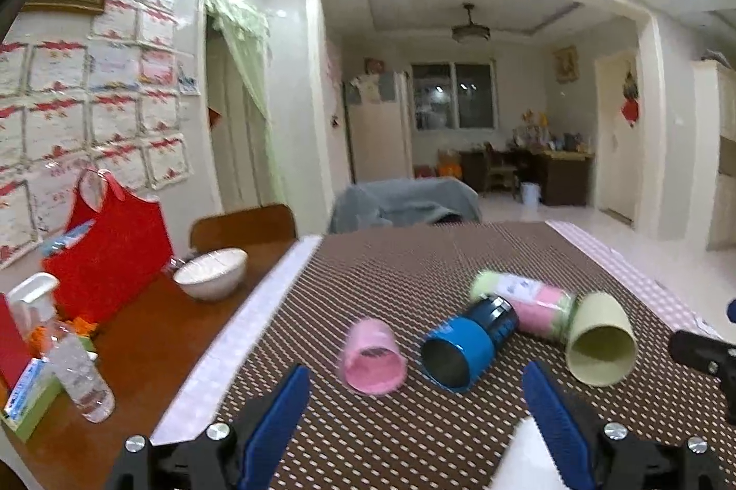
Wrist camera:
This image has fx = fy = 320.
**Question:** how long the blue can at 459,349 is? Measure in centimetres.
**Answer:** I make the blue can at 459,349 about 12.2 centimetres.

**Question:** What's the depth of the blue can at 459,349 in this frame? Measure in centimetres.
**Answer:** Looks like 29.0 centimetres.

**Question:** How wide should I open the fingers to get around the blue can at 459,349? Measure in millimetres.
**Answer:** Something like 62 millimetres.

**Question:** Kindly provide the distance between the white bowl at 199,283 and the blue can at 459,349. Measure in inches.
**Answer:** About 19.8 inches.

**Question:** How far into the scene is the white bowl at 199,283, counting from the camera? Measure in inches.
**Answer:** I'd estimate 20.0 inches.

